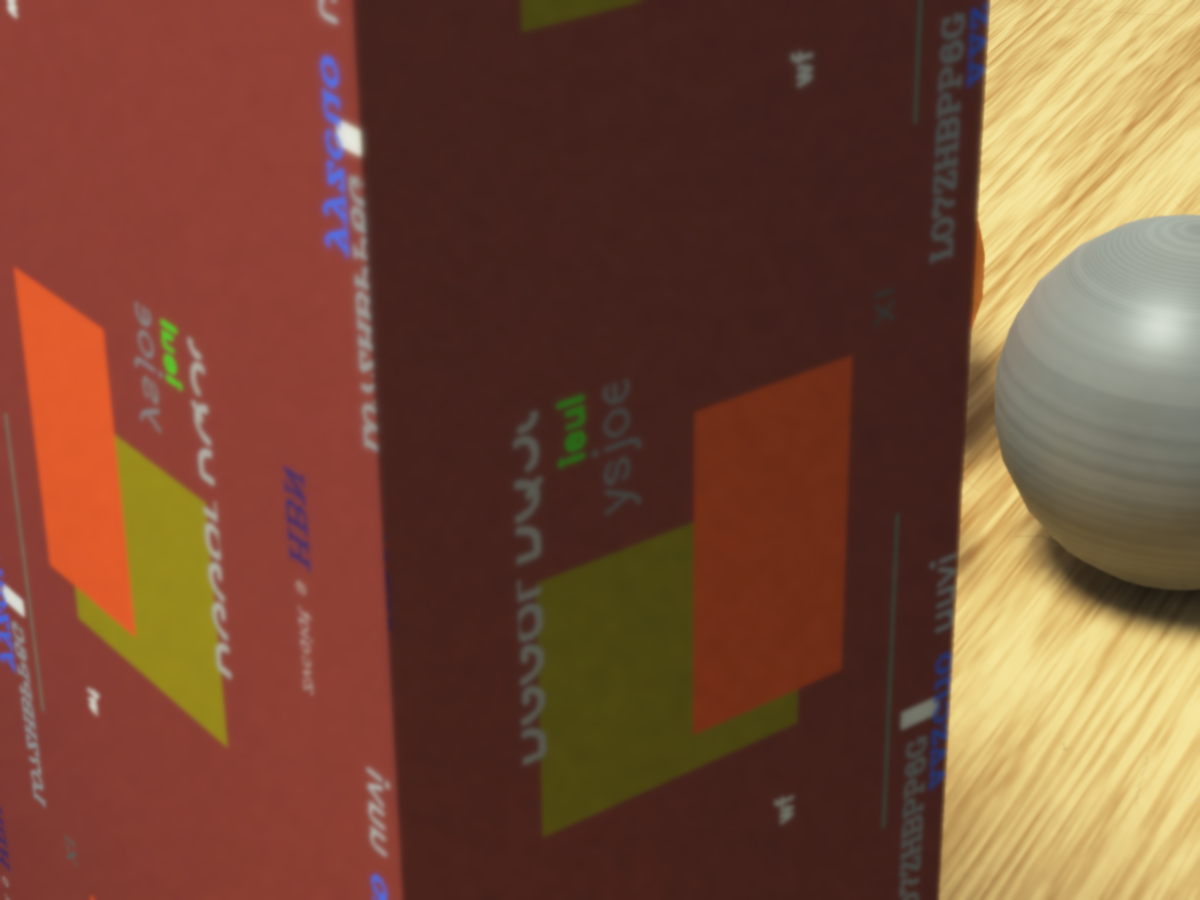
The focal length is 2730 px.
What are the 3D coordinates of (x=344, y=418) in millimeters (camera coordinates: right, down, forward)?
(-20, -2, 214)

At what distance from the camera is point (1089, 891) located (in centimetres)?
35.4

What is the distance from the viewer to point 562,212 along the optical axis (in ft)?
0.702

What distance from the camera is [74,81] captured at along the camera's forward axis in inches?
9.31

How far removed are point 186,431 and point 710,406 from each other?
0.046 meters

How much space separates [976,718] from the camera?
390 millimetres

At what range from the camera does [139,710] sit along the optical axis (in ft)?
0.876

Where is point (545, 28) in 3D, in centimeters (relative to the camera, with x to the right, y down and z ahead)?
(-0.4, -3.2, 20.6)

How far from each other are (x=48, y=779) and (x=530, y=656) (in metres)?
0.085

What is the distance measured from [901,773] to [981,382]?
0.225 metres

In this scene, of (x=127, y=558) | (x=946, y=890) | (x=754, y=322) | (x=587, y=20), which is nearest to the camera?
(x=587, y=20)

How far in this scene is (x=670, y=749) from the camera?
24.5cm

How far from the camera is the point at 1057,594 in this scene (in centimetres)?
42.0

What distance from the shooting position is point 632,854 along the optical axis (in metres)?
0.247

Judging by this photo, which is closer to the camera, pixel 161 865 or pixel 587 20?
pixel 587 20

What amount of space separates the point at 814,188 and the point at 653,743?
0.052 meters

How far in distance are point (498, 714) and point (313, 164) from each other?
52 mm

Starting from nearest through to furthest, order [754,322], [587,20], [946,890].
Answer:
1. [587,20]
2. [754,322]
3. [946,890]

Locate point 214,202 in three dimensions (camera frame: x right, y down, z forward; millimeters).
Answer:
(-31, -20, 222)

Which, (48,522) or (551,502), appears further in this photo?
(48,522)

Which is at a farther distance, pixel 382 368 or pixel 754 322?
pixel 754 322

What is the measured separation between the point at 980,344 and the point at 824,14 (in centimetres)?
28.1

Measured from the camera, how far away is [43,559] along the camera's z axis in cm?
27.6
